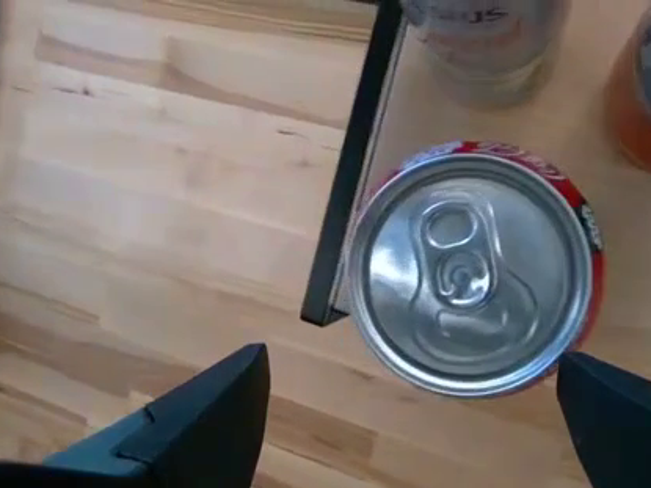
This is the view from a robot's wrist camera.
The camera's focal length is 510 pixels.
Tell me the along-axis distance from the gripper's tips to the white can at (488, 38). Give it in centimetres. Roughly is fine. ~7 cm
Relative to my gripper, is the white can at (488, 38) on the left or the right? Right
